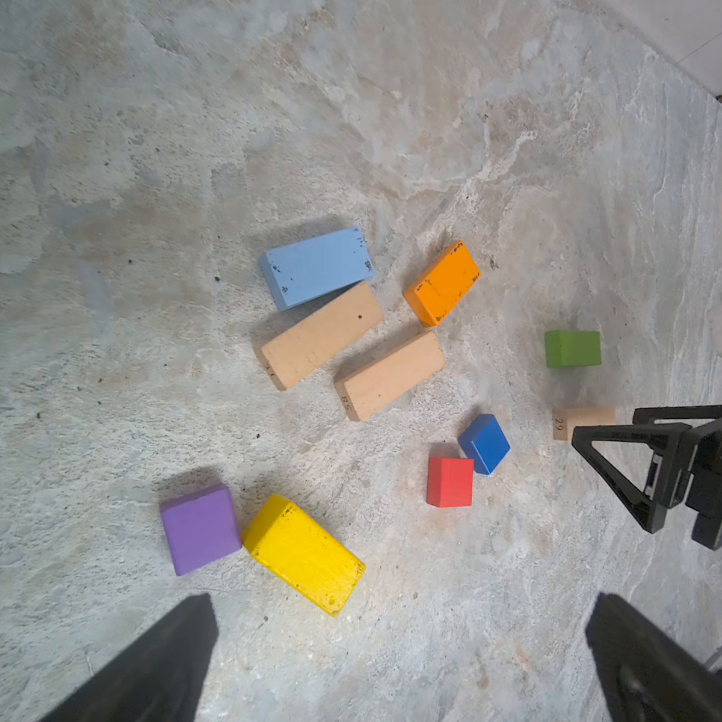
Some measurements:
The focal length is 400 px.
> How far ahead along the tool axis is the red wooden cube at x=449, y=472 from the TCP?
0.156 metres.
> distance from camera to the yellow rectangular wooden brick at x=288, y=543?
0.196 metres.
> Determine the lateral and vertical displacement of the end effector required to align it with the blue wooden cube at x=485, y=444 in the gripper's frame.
Right: 0.063 metres; down: 0.079 metres.
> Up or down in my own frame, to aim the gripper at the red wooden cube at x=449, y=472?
Down.
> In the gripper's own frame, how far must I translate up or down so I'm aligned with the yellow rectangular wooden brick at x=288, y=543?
Down: 0.064 metres.
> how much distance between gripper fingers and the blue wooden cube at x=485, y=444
0.205 metres.
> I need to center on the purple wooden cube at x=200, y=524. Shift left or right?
Left.
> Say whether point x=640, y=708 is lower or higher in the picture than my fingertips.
Lower.
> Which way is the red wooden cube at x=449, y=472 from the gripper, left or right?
Right.
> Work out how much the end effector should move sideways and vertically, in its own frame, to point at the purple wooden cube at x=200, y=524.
Left: 0.092 metres; down: 0.051 metres.
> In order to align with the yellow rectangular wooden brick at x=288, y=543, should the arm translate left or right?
Left.
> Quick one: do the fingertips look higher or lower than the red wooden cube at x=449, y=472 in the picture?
Lower.
